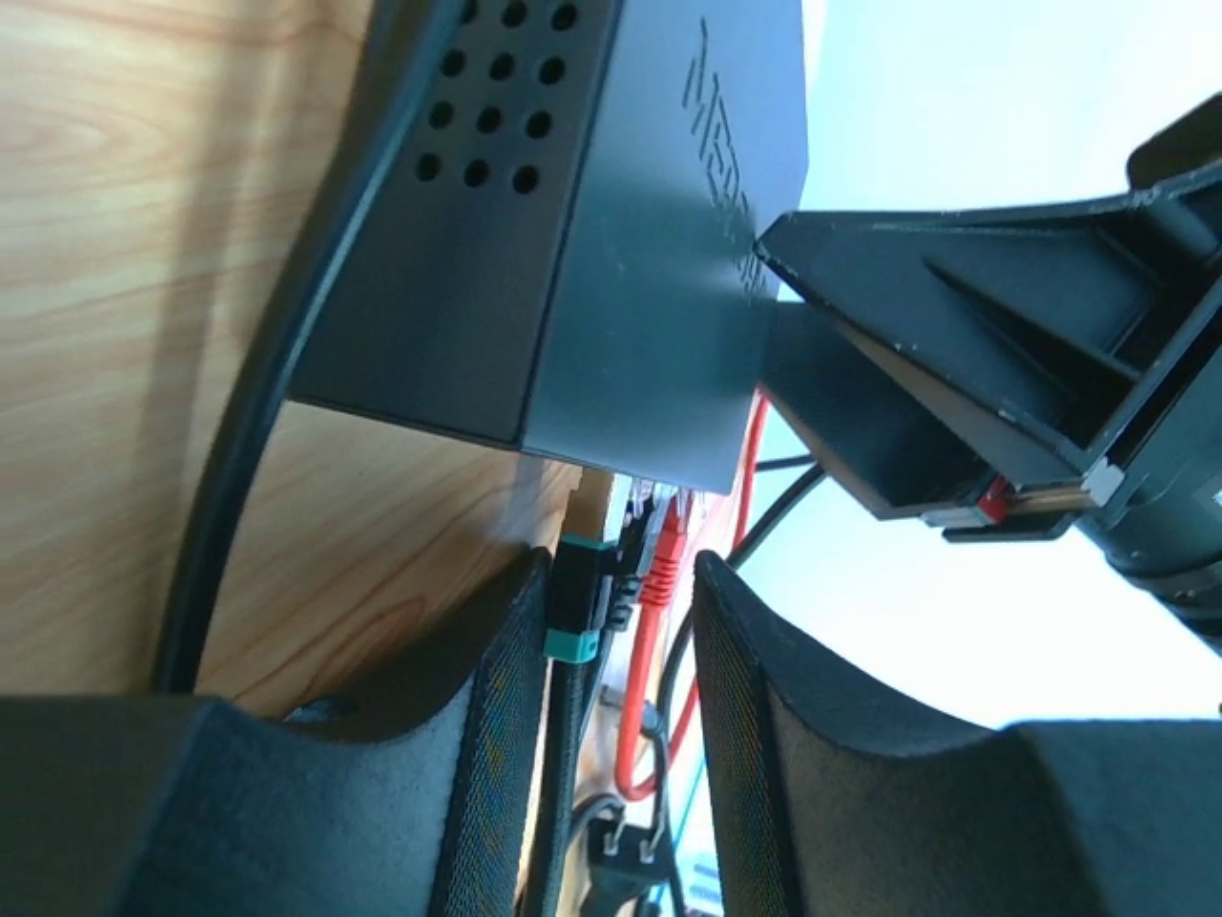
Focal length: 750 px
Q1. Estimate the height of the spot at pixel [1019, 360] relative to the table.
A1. 8.3 cm

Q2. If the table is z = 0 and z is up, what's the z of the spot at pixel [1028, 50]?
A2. 9.2 cm

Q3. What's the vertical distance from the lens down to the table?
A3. 5.2 cm

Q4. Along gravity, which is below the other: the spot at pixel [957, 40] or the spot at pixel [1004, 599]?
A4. The spot at pixel [957, 40]

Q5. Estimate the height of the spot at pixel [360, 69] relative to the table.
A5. 0.0 cm

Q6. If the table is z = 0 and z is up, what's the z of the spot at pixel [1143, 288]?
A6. 10.6 cm

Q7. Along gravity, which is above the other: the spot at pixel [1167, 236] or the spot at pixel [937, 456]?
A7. The spot at pixel [1167, 236]

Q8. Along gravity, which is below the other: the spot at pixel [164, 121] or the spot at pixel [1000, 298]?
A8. The spot at pixel [164, 121]

